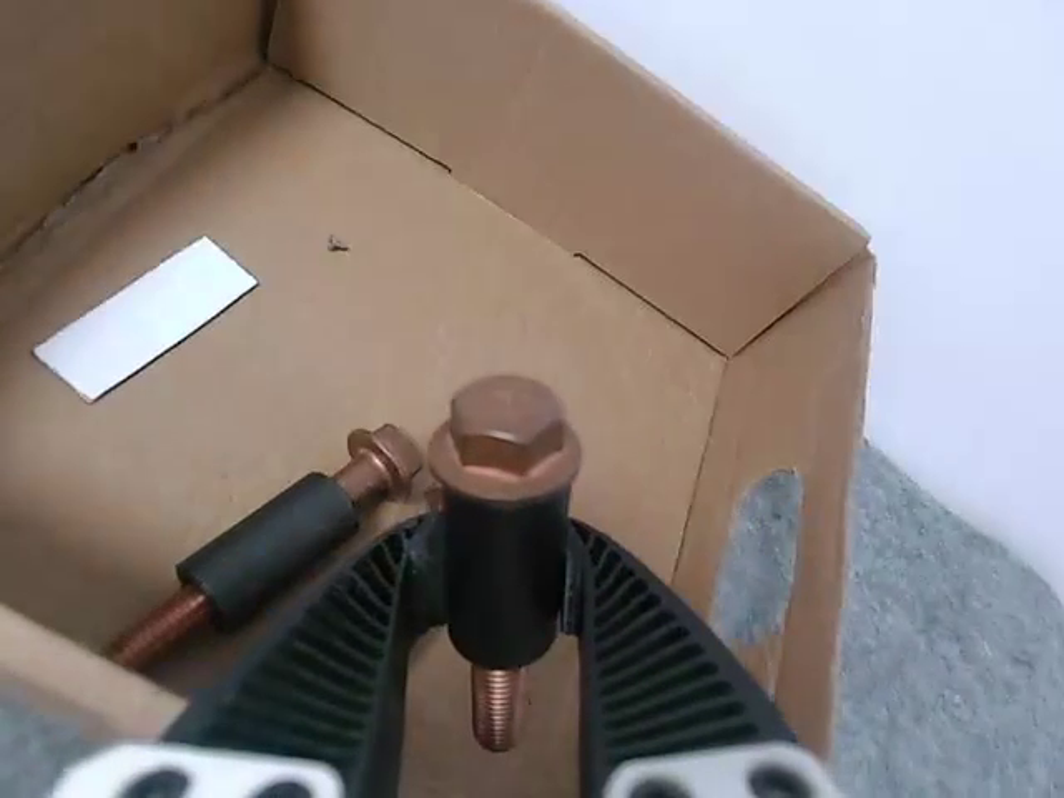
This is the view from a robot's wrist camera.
| front-most of the white label, the cardboard box | the white label |
| width (the white label) | 1.8 centimeters |
| the white label max extent | 4.9 centimeters |
